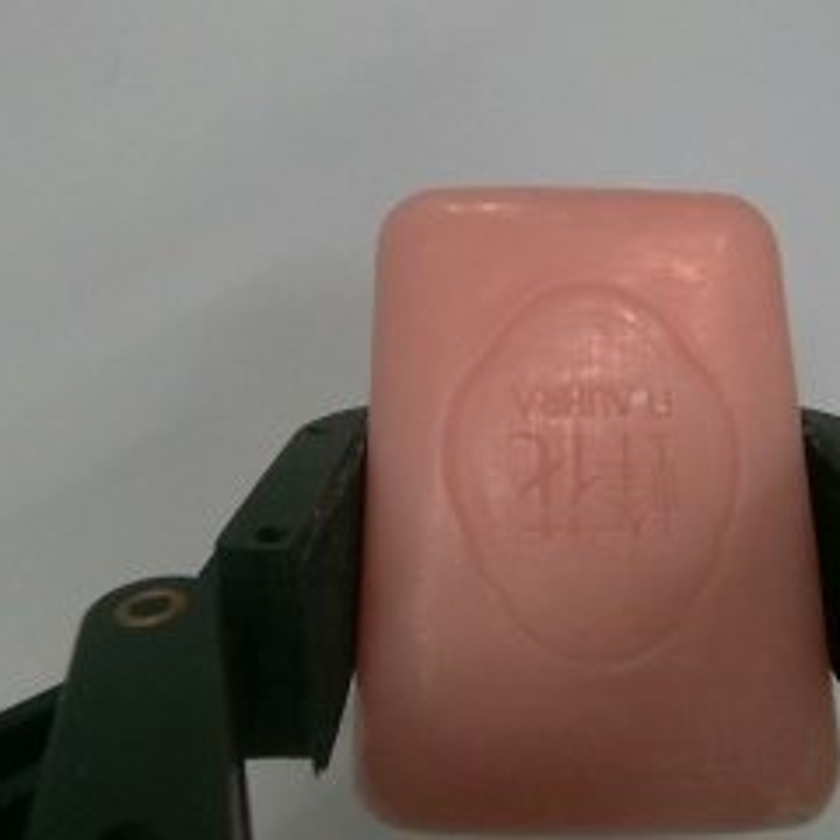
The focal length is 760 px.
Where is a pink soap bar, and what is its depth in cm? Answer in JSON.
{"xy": [596, 691], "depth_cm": 6.9}
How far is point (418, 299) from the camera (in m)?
0.077
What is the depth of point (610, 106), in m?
0.188
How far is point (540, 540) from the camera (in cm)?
7.1
